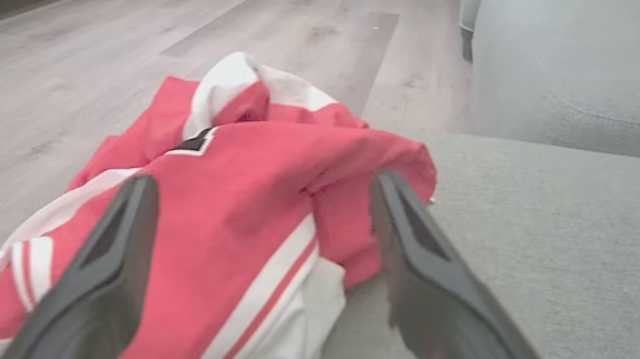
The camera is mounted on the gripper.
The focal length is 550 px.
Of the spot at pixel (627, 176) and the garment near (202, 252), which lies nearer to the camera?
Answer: garment near (202, 252)
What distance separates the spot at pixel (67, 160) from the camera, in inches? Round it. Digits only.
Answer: 45
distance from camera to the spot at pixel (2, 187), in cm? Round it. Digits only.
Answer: 103
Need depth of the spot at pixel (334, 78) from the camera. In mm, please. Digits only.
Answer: 1682
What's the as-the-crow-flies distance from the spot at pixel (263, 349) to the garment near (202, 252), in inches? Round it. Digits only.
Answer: 2
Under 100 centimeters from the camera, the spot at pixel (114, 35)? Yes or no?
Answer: No.
